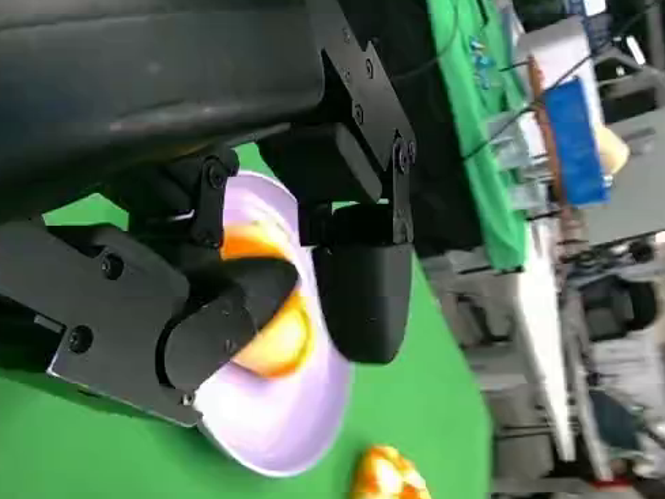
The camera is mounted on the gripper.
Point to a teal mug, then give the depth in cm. teal mug not found
